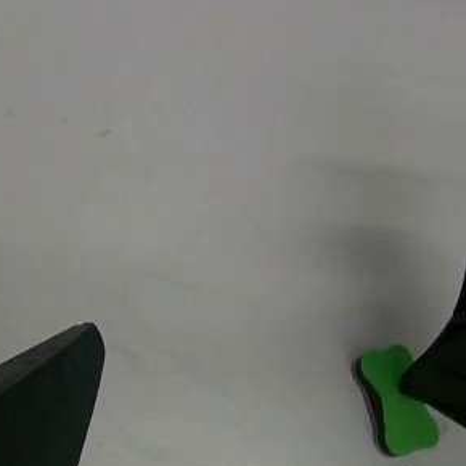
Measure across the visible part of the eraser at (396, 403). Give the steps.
Physical span ≈ 7.1 cm
Endpoints: (378, 348), (412, 452)
Span in the image = √((412 − 378)² + (452 − 348)²) = 109 px
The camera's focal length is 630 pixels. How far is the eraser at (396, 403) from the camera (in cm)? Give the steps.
Depth = focal length × physical span ÷ span in the image = 630 × 7.1 ÷ 109 = 41.0 cm
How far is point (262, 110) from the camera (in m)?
0.505
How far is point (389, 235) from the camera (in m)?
0.490
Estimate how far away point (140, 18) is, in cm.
50.8
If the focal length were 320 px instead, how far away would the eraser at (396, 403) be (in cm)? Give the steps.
Depth = focal length × physical span ÷ span in the image = 320 × 7.1 ÷ 109 = 20.8 cm
